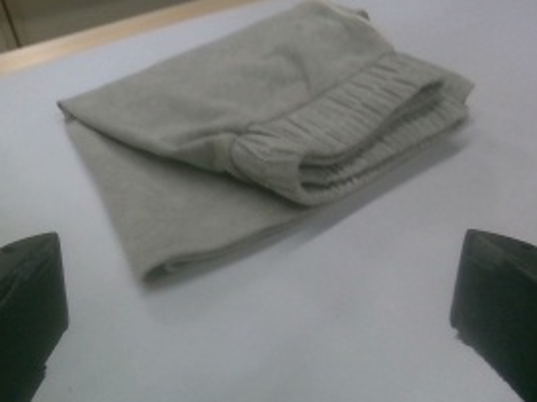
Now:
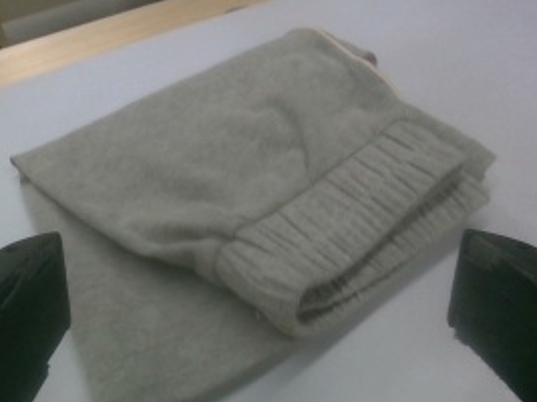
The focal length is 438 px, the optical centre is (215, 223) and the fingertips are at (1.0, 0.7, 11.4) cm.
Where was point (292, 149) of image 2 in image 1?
[296, 82]
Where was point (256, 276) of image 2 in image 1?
[264, 150]
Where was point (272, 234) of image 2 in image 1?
[278, 129]
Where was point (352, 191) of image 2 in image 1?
[347, 102]
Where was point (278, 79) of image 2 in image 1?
[284, 37]
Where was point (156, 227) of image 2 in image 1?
[181, 135]
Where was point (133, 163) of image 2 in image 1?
[161, 100]
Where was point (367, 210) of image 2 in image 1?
[358, 113]
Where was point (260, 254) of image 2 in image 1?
[268, 138]
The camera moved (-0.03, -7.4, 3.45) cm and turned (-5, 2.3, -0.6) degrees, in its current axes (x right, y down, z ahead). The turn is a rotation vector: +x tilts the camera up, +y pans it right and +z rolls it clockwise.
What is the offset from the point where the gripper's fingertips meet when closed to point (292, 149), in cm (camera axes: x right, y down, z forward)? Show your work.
Match in image 1: (296, 82)
Lens distortion: small
Without the rotation = (296, 82) rotated by (5, -2.3, 0.6) degrees = (282, 40)
Parallax in y = 40 - 149 = -109 px
Pixels from centre = 40 - 223 = -183 px
Depth = (focal length * move down - pixels from centre * move ahead) / parallax = (438 * (-7.4) - (-183) * 3.45) / (-109) = (-3241.2 - (-631.35)) / (-109) = -2609.85 / (-109) = 23.9 cm
Right of the camera = (x - centre x) * depth / focal length = (292 - 215) * 23.9 / 438 = 4.2 cm
Down from the camera = (y - centre y) * depth / focal length = (149 - 223) * 23.9 / 438 = -4.0 cm
From the fingertips = (right, down, depth) - fingertips = (4.2, -4.0, 23.9) - (1.0, 0.7, 11.4) = (3.2, -4.7, 12.5) cm
Would closing now pinch that exact spot? no
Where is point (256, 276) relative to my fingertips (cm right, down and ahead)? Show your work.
Match in image 1: (264, 150)
Lens distortion: small
Without the rotation = (264, 150) rotated by (5, -2.3, 0.6) degrees = (248, 111)
Parallax in y = 111 - 276 = -165 px
Pixels from centre = 111 - 223 = -112 px
Depth = (focal length * move down - pixels from centre * move ahead) / parallax = (438 * (-7.4) - (-112) * 3.45) / (-165) = (-3241.2 - (-386.4)) / (-165) = -2854.8 / (-165) = 17.3 cm
Right of the camera = (x - centre x) * depth / focal length = (256 - 215) * 17.3 / 438 = 1.6 cm
Down from the camera = (y - centre y) * depth / focal length = (276 - 223) * 17.3 / 438 = 2.1 cm
From the fingertips = (right, down, depth) - fingertips = (1.6, 2.1, 17.3) - (1.0, 0.7, 11.4) = (0.6, 1.4, 5.9) cm
Would closing now pinch that exact spot? no
